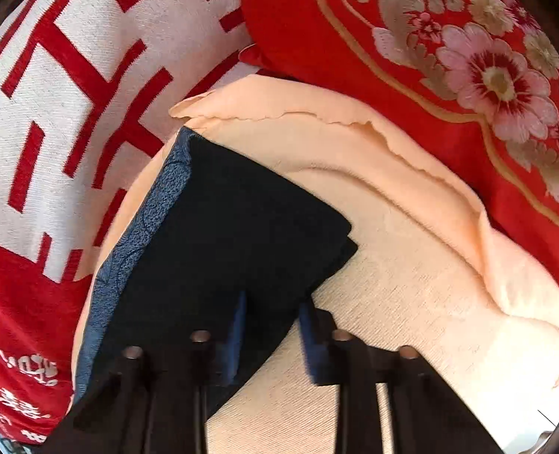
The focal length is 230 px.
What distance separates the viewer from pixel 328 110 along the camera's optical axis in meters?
0.17

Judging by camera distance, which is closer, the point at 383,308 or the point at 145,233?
the point at 383,308

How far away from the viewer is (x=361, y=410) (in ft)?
0.14

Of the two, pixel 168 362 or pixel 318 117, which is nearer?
pixel 168 362

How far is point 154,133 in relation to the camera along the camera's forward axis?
18.8 centimetres

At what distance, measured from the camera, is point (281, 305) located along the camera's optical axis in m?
0.12

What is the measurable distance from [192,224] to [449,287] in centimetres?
18.9

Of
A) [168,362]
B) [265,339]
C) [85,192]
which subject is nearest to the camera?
[168,362]

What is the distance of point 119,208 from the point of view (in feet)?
0.66

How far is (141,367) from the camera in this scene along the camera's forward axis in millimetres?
55

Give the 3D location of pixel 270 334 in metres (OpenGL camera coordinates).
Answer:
(-0.005, -0.065, -0.128)

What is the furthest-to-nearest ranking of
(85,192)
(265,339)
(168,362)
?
(85,192)
(265,339)
(168,362)

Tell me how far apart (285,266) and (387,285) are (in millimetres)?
69

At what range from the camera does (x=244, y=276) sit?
0.14 metres

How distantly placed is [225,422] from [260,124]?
0.886 feet

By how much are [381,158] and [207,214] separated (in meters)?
0.13

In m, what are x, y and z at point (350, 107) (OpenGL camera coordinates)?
(0.059, 0.098, -0.164)

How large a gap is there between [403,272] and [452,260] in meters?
0.04

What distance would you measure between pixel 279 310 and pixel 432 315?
0.10 metres

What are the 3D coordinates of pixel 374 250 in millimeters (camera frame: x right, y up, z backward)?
(63, -15, -141)

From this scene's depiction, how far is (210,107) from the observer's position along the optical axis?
19.4cm

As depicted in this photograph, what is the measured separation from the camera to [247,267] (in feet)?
0.45

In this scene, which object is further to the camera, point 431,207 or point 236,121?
point 236,121
